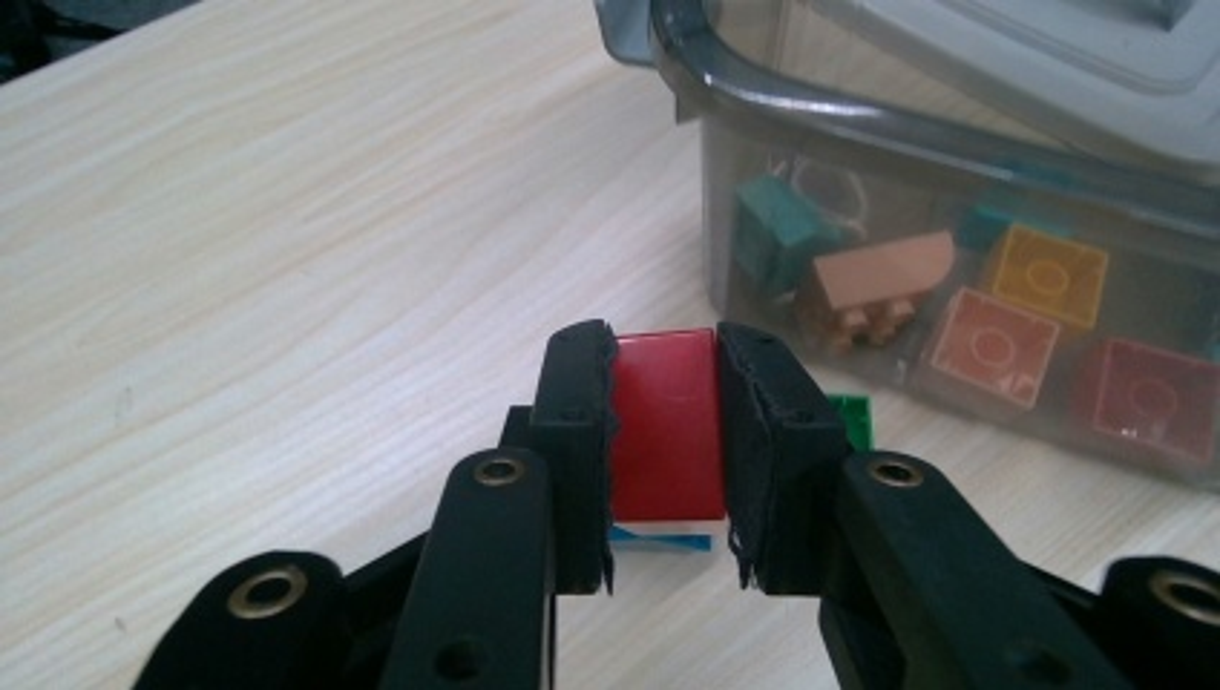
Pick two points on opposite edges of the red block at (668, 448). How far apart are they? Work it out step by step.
Actual size ≈ 3.2 cm
Opposite edges: (668, 332), (668, 518)
Size in pixels = 518 - 332 = 186 px
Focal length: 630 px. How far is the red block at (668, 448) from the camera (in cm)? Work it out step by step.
Depth = focal length * actual size / size in pixels = 630 * 3.2 / 186 = 10.8 cm
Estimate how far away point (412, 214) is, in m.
0.272
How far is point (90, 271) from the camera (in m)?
0.271
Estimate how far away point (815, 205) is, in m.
0.158
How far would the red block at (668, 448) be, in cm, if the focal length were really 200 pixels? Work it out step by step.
Depth = focal length * actual size / size in pixels = 200 * 3.2 / 186 = 3.4 cm
